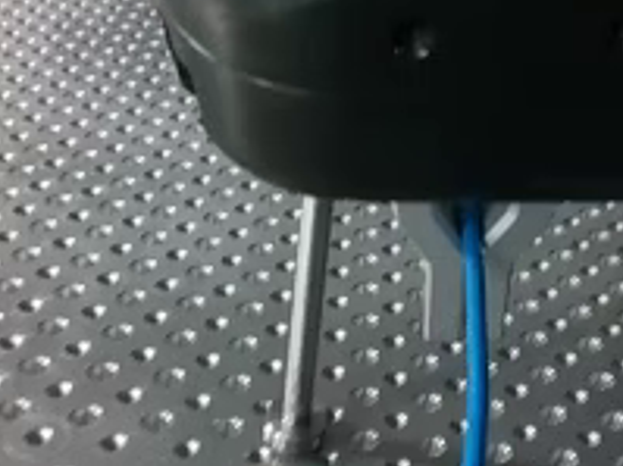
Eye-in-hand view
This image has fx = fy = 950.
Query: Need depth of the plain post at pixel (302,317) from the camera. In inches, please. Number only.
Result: 9.9
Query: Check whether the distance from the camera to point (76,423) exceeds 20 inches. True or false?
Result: false
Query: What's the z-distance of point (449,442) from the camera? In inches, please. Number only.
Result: 10.9
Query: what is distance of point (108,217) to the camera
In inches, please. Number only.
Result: 14.7
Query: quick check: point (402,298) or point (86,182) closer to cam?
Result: point (402,298)
